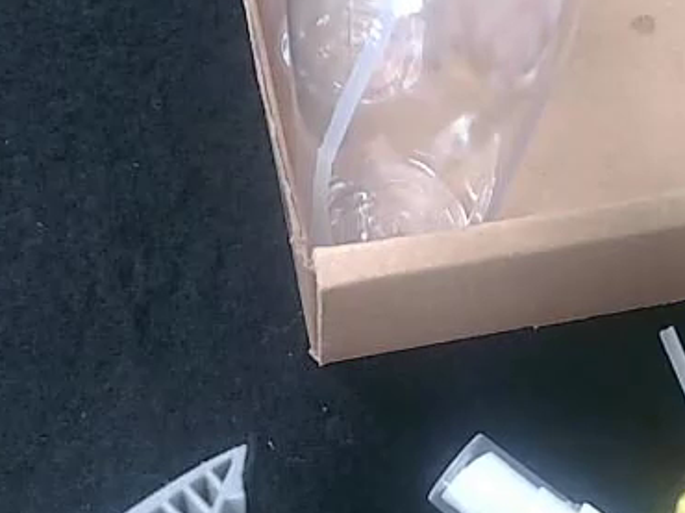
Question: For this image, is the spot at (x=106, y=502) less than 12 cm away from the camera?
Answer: No

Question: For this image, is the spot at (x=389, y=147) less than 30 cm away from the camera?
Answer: Yes

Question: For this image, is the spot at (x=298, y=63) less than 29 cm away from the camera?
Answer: Yes

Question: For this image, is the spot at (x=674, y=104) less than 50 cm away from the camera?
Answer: Yes

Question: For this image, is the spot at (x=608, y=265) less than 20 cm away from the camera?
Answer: Yes

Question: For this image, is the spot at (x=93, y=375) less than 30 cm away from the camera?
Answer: Yes

